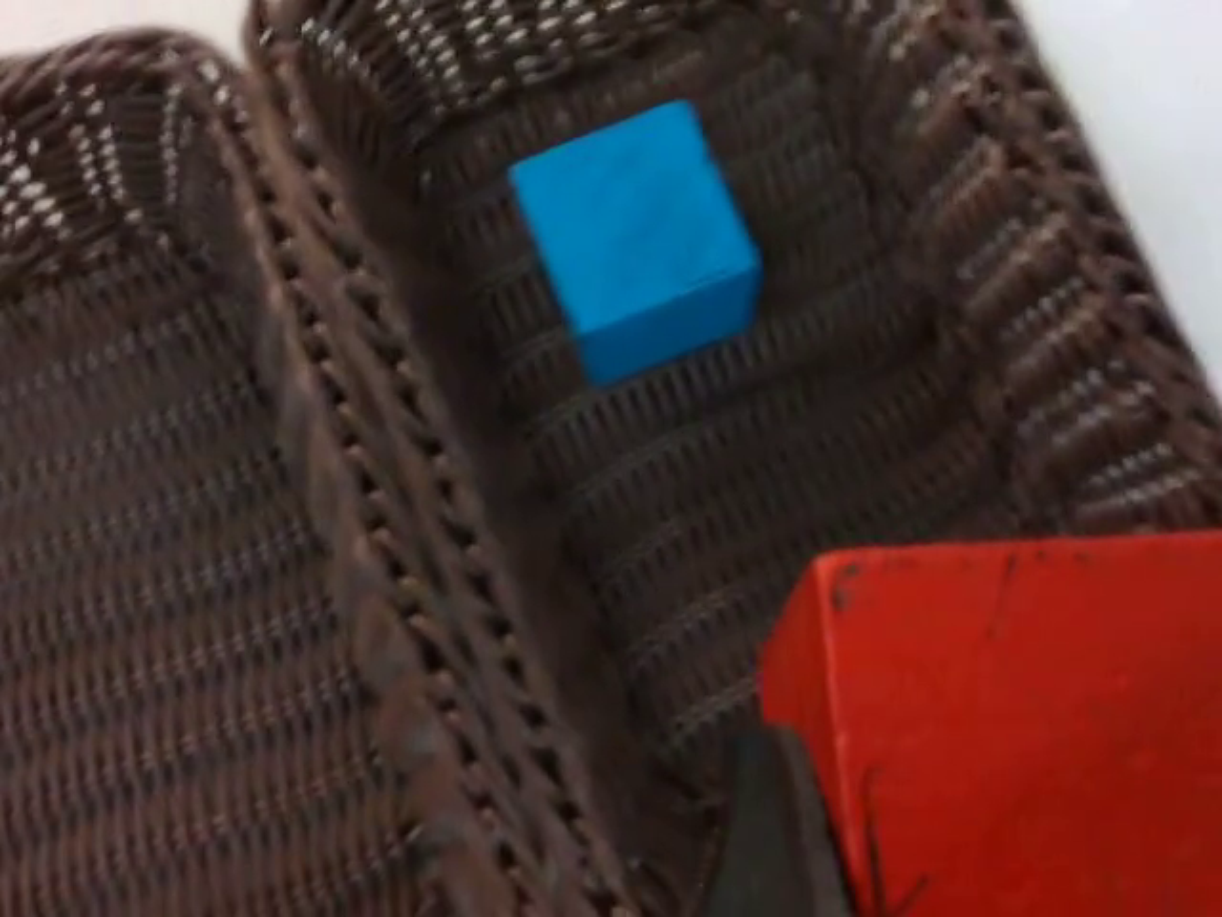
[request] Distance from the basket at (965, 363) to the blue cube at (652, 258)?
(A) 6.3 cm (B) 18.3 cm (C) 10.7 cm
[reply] C
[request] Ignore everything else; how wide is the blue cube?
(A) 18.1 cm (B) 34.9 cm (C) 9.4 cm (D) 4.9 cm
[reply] D
